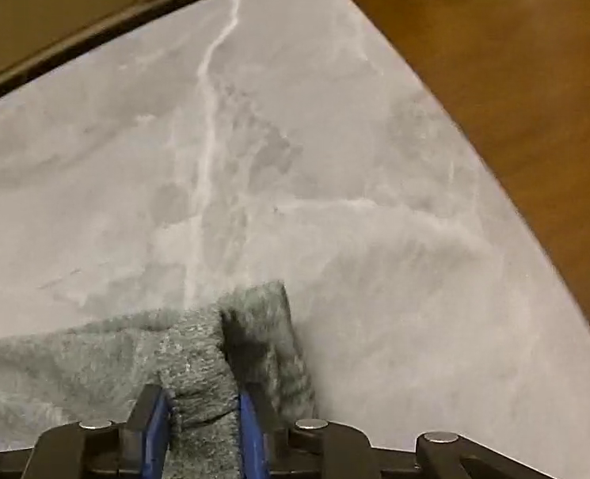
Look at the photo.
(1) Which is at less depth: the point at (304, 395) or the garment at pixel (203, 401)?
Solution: the garment at pixel (203, 401)
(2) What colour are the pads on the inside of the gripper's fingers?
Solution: Blue.
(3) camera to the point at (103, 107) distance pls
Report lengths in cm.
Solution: approximately 34.3 cm
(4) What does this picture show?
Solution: A robot gripper is closing on a piece of grey fabric that lies on a pale marble-patterned surface with a curved edge.
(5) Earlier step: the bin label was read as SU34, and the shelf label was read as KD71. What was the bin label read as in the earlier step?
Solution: The bin label was read as SU34.
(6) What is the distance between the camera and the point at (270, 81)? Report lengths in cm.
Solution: approximately 30.2 cm
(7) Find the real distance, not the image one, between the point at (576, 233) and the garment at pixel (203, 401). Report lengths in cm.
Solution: approximately 72.0 cm
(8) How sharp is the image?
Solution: Somewhat soft and slightly blurry.
